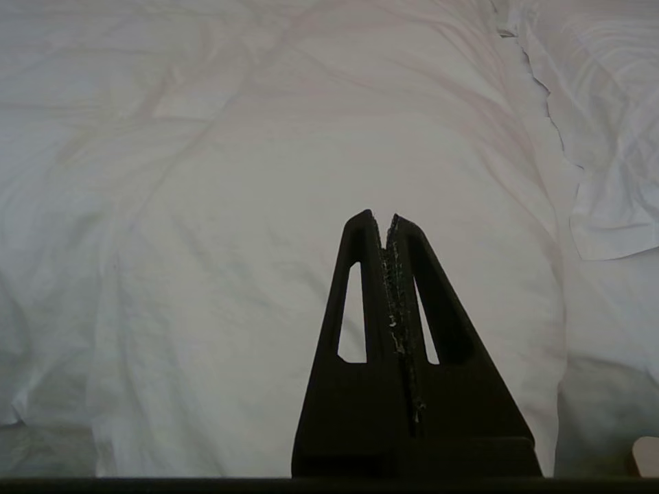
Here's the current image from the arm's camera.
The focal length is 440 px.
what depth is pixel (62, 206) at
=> 452 millimeters or so.
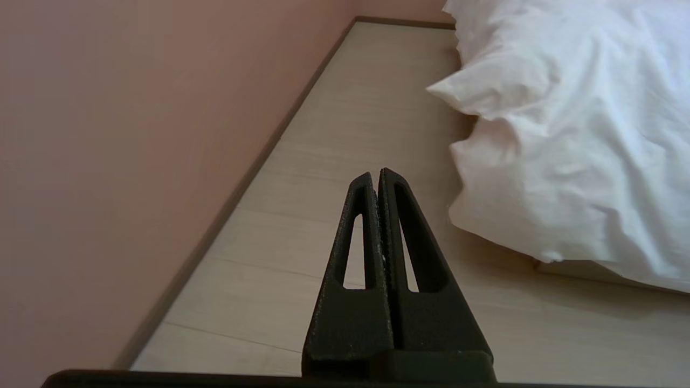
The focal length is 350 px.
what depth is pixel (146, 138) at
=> 666 millimeters or so.
